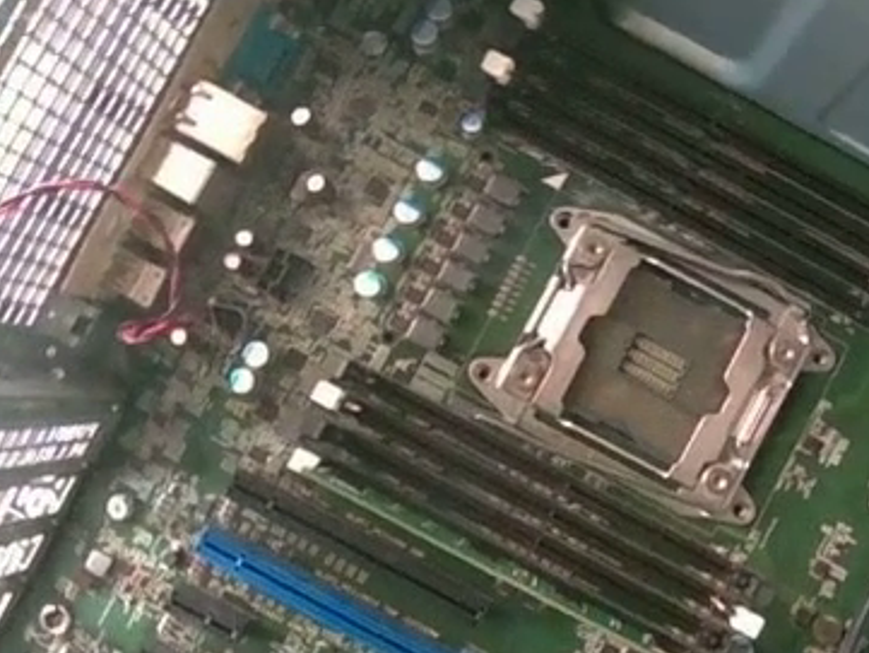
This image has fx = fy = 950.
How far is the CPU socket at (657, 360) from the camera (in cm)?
30.3
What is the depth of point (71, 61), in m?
0.224
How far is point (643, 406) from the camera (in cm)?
30.6
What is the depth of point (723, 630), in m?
0.300
